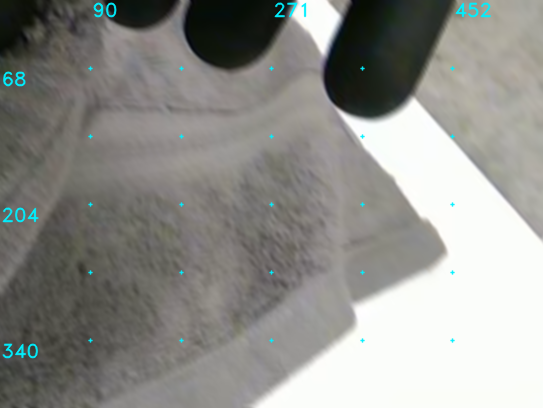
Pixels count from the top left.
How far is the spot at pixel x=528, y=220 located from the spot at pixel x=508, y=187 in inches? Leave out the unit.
1.1

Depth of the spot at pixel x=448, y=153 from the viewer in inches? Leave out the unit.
23.4

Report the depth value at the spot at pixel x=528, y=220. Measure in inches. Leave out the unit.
24.6

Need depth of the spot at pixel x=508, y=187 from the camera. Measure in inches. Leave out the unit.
24.5

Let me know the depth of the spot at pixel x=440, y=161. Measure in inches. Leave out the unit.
22.6

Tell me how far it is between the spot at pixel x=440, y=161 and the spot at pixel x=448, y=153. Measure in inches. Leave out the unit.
1.0

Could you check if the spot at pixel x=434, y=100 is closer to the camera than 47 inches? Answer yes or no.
yes

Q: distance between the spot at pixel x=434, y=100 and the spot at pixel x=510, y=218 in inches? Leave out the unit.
4.1

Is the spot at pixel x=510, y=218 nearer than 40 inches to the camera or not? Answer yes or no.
yes

